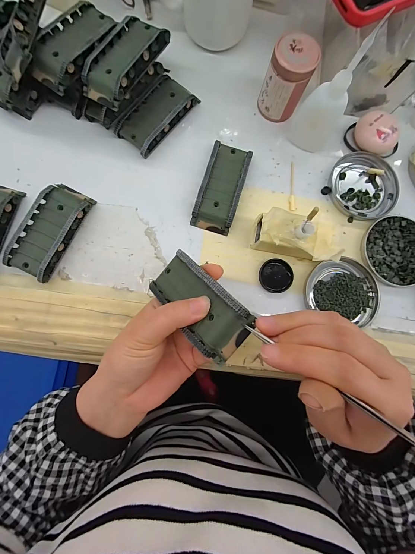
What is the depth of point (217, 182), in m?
0.263
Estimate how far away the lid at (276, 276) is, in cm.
27.0
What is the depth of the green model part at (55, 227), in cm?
25.3
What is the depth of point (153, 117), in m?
0.270
